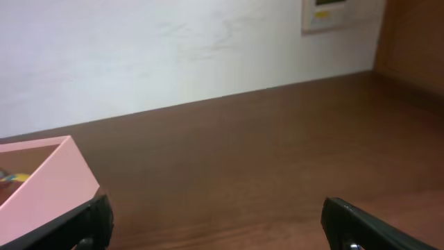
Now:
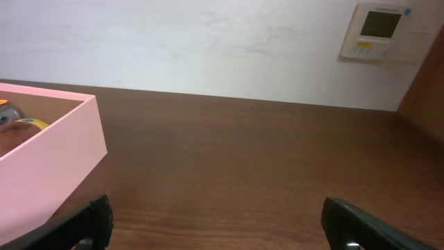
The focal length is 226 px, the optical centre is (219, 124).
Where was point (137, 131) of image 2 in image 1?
[125, 157]
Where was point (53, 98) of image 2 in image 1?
[31, 149]
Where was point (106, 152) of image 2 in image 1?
[98, 186]
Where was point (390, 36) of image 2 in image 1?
[343, 0]
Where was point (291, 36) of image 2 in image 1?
[251, 24]
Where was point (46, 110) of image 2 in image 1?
[26, 162]
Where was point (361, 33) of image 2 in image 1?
[317, 3]
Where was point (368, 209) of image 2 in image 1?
[361, 171]
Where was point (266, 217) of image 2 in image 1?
[265, 206]
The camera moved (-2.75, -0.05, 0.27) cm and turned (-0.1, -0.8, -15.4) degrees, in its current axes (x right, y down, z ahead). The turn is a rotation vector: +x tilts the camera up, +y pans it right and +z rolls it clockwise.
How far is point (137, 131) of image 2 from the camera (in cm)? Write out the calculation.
Same point in image 1: (125, 157)
Lens distortion: small
With the camera's turn undone = (125, 157) rotated by (0.1, 0.8, 15.4) degrees = (123, 131)
Disparity in x = 123 - 137 = -14 px
Pixels from centre = 123 - 219 = -96 px
Depth = (focal length * move right - pixels from centre * move ahead) / disparity = (226 * (-2.75) - (-96) * 0.27) / (-14) = (-621.5 - (-25.92)) / (-14) = -595.58 / (-14) = 42.5 cm
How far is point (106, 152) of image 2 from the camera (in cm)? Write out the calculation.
Same point in image 1: (98, 186)
Lens distortion: small
With the camera's turn undone = (98, 186) rotated by (0.1, 0.8, 15.4) degrees = (90, 151)
Disparity in x = 90 - 106 = -16 px
Pixels from centre = 90 - 219 = -129 px
Depth = (focal length * move right - pixels from centre * move ahead) / disparity = (226 * (-2.75) - (-129) * 0.27) / (-16) = (-621.5 - (-34.83)) / (-16) = -586.67 / (-16) = 36.7 cm
